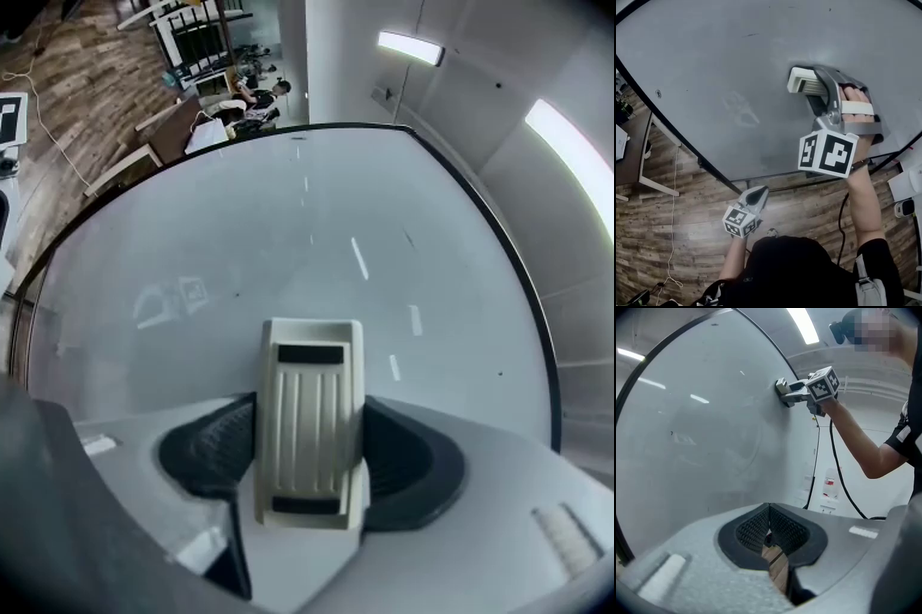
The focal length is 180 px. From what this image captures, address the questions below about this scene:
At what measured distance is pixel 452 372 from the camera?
0.352 ft

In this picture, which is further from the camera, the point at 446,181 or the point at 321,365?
the point at 446,181

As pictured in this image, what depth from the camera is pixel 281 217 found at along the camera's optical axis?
0.16 metres

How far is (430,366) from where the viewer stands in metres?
0.11

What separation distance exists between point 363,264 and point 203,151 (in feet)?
1.09

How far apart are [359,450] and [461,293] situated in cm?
14.4

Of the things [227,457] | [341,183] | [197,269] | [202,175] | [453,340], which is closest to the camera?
[227,457]

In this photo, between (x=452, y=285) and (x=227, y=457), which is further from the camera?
(x=452, y=285)

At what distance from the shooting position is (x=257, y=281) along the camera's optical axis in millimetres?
139

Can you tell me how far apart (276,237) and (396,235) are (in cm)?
10.7

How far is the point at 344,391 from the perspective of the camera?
80mm

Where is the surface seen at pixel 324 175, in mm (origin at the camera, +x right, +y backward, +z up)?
(19, -178, 149)

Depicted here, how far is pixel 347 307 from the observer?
128mm

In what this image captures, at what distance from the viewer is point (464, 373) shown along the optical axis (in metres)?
0.11

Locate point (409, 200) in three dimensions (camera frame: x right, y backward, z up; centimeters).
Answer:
(10.9, -16.2, 11.6)

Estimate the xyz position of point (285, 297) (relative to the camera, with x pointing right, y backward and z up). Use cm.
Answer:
(-1.6, -13.3, 0.7)

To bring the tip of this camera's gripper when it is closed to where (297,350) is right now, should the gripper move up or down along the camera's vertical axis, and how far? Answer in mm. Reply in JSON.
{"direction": "up", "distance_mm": 31}

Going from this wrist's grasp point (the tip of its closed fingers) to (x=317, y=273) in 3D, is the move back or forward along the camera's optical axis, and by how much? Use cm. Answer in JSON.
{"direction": "forward", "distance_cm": 3.1}

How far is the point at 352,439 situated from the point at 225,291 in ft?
0.43

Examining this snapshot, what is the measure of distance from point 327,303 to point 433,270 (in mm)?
98

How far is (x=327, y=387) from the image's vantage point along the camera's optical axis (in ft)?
0.26

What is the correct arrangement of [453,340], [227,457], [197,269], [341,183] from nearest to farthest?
1. [227,457]
2. [453,340]
3. [197,269]
4. [341,183]

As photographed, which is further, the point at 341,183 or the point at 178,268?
the point at 341,183

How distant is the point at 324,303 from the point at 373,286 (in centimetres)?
4.0

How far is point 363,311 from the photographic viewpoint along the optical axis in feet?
0.41

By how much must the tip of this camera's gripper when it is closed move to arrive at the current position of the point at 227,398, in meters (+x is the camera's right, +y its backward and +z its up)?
(-0.051, -0.005, -0.010)

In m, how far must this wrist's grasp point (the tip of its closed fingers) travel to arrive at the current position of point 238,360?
0.05
